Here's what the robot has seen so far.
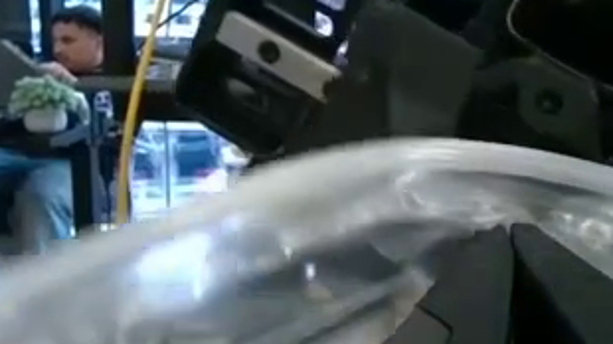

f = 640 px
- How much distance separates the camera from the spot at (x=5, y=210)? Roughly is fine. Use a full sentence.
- From the lens, the spot at (x=5, y=210) is about 247cm away.
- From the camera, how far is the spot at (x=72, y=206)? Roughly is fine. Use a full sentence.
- Measured from the camera, the spot at (x=72, y=206) is 235cm away.
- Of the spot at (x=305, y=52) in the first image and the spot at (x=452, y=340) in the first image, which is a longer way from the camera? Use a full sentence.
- Between the spot at (x=305, y=52) in the first image and the spot at (x=452, y=340) in the first image, the one lying at greater depth is the spot at (x=305, y=52) in the first image.
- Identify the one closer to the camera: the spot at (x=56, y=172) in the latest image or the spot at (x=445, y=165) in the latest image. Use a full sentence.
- Between the spot at (x=56, y=172) in the latest image and the spot at (x=445, y=165) in the latest image, the lens is nearest to the spot at (x=445, y=165) in the latest image.
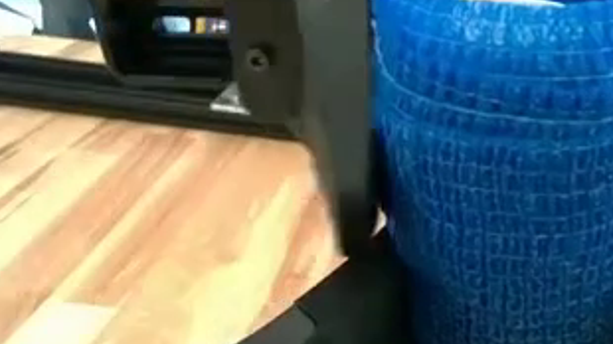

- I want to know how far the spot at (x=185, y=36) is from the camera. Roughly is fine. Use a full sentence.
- The camera depth at the spot at (x=185, y=36) is 17cm.
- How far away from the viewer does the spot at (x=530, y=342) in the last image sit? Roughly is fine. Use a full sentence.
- The camera is separated from the spot at (x=530, y=342) in the last image by 8cm.
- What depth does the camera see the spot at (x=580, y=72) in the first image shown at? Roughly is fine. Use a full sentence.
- The photo places the spot at (x=580, y=72) in the first image shown at a depth of 17cm.
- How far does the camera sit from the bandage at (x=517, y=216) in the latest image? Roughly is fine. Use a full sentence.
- Measured from the camera, the bandage at (x=517, y=216) in the latest image is 7cm away.
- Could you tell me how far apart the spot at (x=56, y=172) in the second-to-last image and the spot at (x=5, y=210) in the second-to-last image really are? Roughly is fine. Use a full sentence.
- The distance separating the spot at (x=56, y=172) in the second-to-last image and the spot at (x=5, y=210) in the second-to-last image is roughly 25cm.
